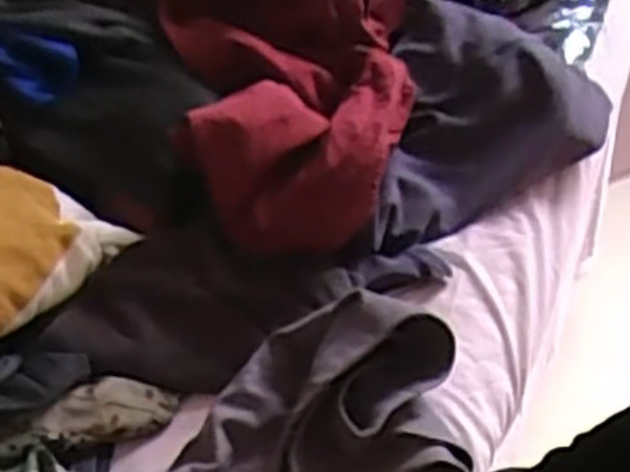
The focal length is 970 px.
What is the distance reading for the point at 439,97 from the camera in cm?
90.9

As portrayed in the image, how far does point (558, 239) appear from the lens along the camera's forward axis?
0.921 meters

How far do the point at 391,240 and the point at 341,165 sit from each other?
0.308 ft

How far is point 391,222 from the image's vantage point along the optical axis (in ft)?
2.749

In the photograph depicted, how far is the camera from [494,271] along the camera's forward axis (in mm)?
846

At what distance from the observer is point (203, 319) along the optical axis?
30.01 inches

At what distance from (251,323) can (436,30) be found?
0.353 metres

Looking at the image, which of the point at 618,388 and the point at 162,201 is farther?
the point at 618,388

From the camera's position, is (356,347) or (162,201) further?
(162,201)

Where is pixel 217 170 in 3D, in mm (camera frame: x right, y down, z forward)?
(-76, -49, 765)

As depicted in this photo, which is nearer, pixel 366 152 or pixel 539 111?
pixel 366 152

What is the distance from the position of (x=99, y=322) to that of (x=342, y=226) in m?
0.204

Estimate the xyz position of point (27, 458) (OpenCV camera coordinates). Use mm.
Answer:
(-202, 157, 670)

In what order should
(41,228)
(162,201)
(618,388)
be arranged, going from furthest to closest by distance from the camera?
(618,388) → (162,201) → (41,228)

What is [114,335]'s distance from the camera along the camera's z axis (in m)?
0.743

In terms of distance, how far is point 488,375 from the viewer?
0.748m

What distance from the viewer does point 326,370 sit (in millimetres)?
650

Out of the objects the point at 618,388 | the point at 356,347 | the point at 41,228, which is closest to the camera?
the point at 356,347

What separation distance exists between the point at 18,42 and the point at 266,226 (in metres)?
0.291

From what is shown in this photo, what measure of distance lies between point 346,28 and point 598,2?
0.387 meters

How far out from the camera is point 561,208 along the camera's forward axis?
928 mm

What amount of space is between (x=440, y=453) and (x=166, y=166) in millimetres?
361

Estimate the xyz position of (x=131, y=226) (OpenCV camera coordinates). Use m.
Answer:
(-0.158, -0.007, 0.845)
